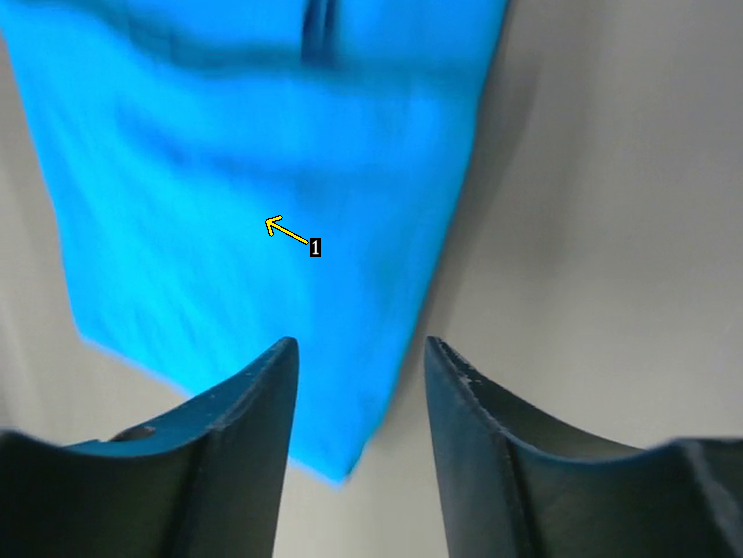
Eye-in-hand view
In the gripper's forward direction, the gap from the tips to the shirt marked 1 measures 0.062 m.
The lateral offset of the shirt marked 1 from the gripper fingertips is 0.040 m to the left.
